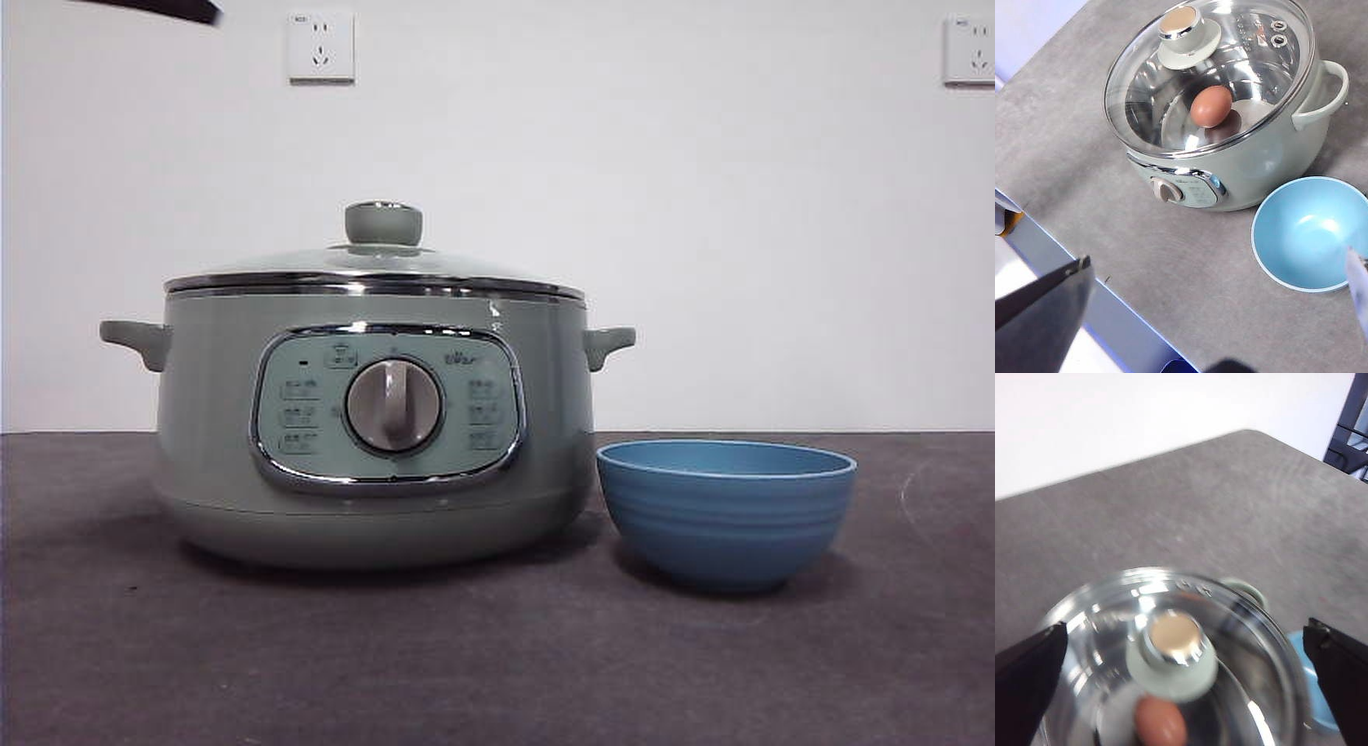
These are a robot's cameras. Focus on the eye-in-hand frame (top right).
alignment move for the egg at (1210, 106)?

left 0.014 m, up 0.013 m

how much further does the gripper need to advance to be level with the lid at (1266, 58)

about 0.368 m

Horizontally speaking, is the lid at (1266, 58) right of the tool tip? Reply YES or NO.

YES

Work out how far left or right the steamer at (1233, 155) is from the claw.

right 0.010 m

What's the along-axis gap between the gripper tips and the egg at (1210, 106)?

about 0.328 m

